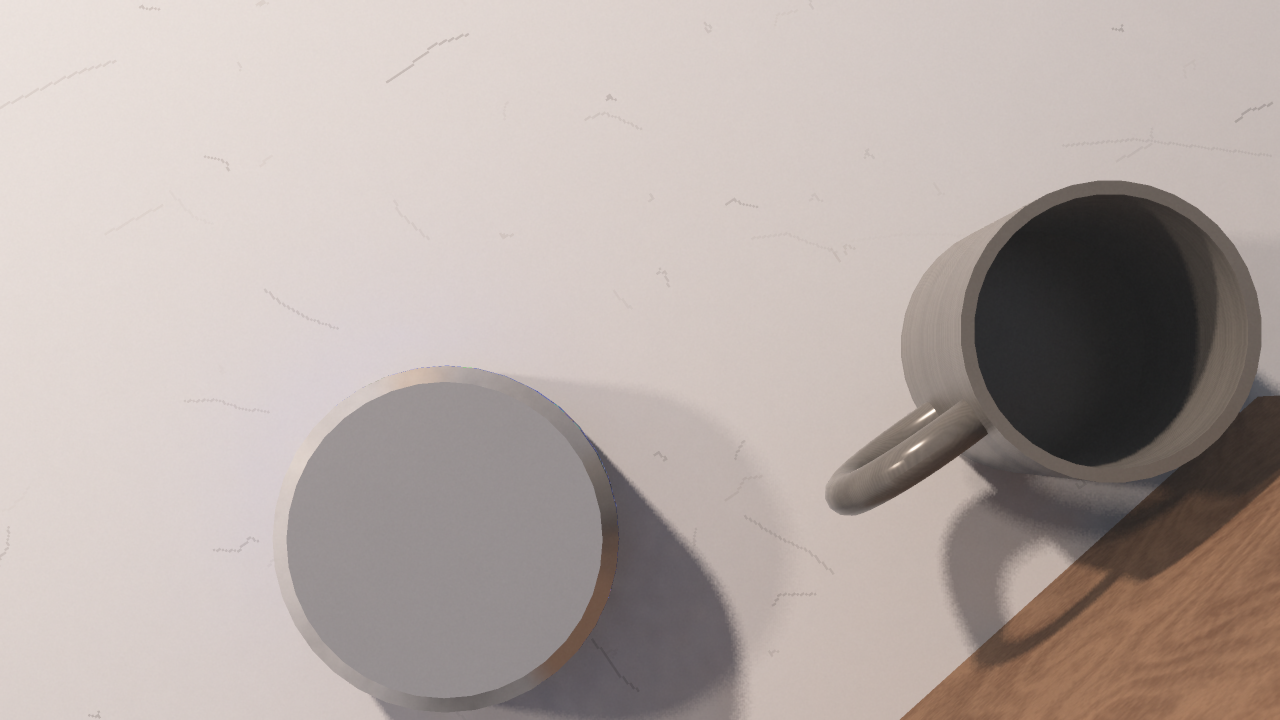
The distance from the can at pixel x=446, y=538 to the spot at x=65, y=701 is 11.6 centimetres.
In terms of distance to the camera, between the spot at x=1141, y=590 and the spot at x=115, y=304 the larger belongs to the spot at x=115, y=304.
As the crow flies, the spot at x=115, y=304 to the mug at pixel x=1070, y=346 is 24.9 centimetres.
A straight line from the spot at x=689, y=108 to the spot at x=975, y=490 would be 12.5 centimetres long.
From the spot at x=479, y=637 to the spot at x=1141, y=590 it is 15.7 centimetres.
From where the picture was taken, the mug at pixel x=1070, y=346 is about 54.5 centimetres away.
